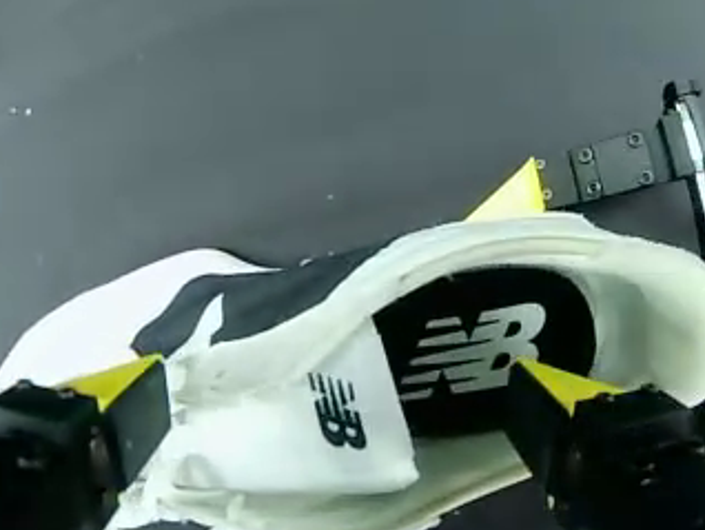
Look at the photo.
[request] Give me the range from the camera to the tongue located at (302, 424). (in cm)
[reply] Approximately 12.0 cm.
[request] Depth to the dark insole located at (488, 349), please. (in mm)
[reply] The dark insole located at (488, 349) sits about 162 mm away.
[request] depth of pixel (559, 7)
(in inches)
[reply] 8.0 in.
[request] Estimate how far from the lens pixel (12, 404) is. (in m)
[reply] It's 0.062 m away.
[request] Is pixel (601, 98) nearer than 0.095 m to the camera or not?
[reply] No
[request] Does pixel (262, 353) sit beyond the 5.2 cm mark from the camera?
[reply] Yes
